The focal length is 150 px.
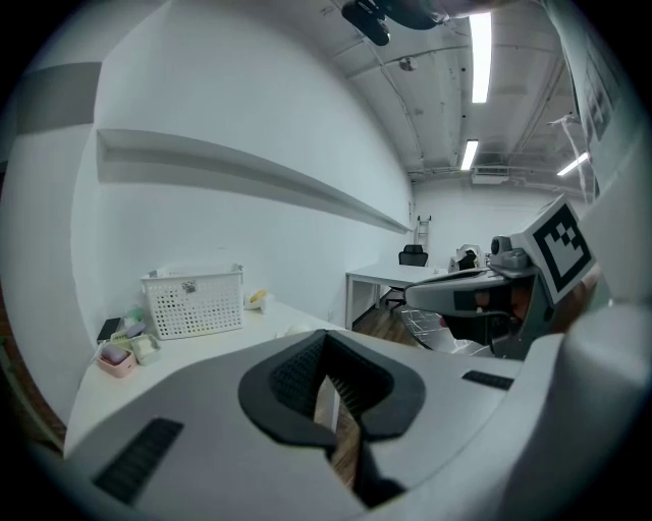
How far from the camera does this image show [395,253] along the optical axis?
3223 mm

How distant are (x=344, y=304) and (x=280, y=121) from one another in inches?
64.99

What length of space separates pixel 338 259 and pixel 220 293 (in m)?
1.147

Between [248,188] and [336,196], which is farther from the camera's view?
[336,196]

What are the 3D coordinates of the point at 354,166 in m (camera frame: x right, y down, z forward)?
(0.276, -0.838, 1.324)

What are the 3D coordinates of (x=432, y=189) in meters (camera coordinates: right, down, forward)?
(3.269, -1.978, 3.908)

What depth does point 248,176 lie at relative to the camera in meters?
0.745

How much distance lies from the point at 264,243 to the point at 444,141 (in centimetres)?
398.6

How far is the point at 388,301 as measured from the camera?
2534mm

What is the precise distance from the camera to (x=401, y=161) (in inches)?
125.23

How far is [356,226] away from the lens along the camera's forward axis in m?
1.723

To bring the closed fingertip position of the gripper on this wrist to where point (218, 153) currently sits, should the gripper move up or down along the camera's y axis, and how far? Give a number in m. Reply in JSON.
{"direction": "up", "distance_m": 0.511}

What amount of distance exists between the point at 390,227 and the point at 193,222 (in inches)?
117.57

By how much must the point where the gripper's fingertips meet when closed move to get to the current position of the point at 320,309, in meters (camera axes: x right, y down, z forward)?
(-0.047, 0.427, 1.175)

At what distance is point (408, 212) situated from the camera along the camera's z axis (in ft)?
11.511

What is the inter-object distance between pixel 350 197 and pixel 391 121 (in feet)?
6.807

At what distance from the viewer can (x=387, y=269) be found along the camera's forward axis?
1781 mm

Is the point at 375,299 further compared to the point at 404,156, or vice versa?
the point at 404,156

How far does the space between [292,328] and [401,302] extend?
89.18 inches

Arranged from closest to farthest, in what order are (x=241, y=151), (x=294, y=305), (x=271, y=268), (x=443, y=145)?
(x=241, y=151) < (x=271, y=268) < (x=294, y=305) < (x=443, y=145)

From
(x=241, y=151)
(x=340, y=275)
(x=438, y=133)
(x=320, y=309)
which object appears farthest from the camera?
(x=438, y=133)

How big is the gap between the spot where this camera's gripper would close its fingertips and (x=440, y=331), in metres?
0.675

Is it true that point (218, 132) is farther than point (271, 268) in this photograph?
No

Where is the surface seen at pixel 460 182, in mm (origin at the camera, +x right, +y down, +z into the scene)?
(3926, -2084, 3322)

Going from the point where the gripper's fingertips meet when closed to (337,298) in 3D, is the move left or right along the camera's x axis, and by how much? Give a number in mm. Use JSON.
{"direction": "right", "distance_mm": 120}

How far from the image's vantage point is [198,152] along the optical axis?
1.580 feet

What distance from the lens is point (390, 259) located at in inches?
114.66
